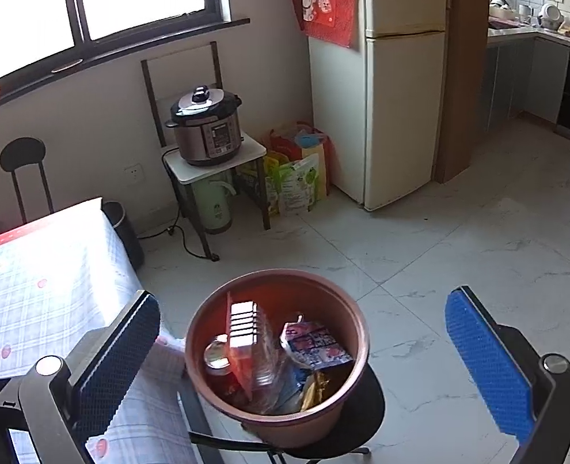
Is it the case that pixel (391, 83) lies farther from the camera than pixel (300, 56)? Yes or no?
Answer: No.
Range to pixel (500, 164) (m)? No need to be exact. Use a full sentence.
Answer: The camera depth at pixel (500, 164) is 2.0 m.
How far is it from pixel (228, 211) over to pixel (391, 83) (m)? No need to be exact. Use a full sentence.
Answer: Measured in 3D, the distance from pixel (228, 211) to pixel (391, 83) is 1.0 m.
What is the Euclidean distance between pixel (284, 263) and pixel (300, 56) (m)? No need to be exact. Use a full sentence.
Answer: Going straight from pixel (284, 263) to pixel (300, 56) covers 1.1 m.
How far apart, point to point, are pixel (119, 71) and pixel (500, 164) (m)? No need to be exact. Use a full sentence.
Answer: The 3D distance between pixel (119, 71) and pixel (500, 164) comes to 2.3 m.
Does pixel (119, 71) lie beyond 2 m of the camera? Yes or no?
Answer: No.
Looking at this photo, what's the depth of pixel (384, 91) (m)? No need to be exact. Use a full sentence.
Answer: Pixel (384, 91) has a depth from the camera of 1.4 m.
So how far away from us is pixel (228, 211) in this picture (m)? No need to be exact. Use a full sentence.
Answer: From the look of it, pixel (228, 211) is 1.8 m from the camera.
